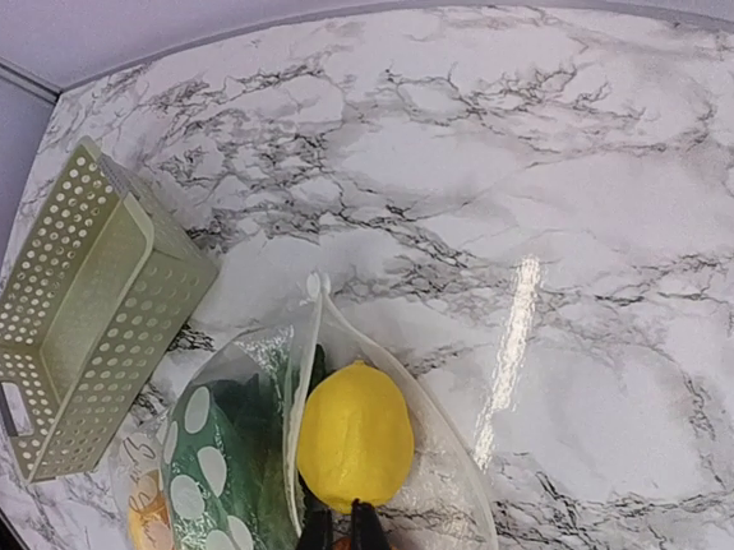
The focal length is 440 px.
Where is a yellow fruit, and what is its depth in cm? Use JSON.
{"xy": [356, 440], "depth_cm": 21.8}
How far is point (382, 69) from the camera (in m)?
0.32
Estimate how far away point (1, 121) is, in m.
0.61
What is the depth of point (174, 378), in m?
0.36
